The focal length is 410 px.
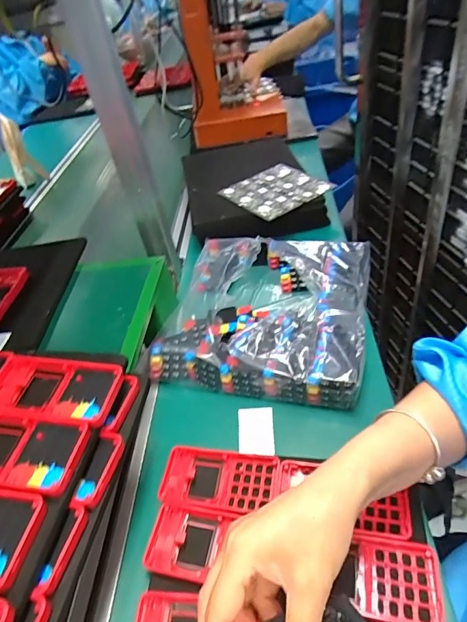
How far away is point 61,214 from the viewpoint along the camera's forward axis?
4.403 feet

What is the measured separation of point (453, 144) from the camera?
2.105 ft

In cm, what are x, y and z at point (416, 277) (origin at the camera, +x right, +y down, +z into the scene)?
(36.7, -6.7, 83.7)

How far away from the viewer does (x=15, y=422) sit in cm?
36.0

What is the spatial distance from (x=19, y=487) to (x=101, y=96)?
1.505 feet

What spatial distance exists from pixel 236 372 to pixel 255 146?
0.737 m

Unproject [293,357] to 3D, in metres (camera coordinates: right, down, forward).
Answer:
(0.074, 0.057, 0.508)

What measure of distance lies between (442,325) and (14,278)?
75.1 centimetres

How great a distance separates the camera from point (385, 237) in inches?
36.67

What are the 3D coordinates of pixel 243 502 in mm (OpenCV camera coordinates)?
(10, 193, 412)

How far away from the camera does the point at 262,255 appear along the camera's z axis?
712mm

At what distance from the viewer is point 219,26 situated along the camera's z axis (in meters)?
1.095

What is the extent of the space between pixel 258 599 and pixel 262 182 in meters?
0.723

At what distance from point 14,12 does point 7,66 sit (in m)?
1.931

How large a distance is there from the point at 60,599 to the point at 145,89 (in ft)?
6.872

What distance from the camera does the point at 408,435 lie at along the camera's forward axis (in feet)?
1.075

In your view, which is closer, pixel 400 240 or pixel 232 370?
pixel 232 370

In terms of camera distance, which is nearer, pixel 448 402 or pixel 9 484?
pixel 9 484

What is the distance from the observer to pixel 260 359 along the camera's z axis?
505 millimetres

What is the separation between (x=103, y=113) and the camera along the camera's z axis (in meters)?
0.542

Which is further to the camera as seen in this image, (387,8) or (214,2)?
(214,2)

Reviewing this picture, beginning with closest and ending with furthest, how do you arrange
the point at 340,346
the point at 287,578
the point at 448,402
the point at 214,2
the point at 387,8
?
the point at 287,578 → the point at 448,402 → the point at 340,346 → the point at 387,8 → the point at 214,2

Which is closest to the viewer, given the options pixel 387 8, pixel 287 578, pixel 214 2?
pixel 287 578
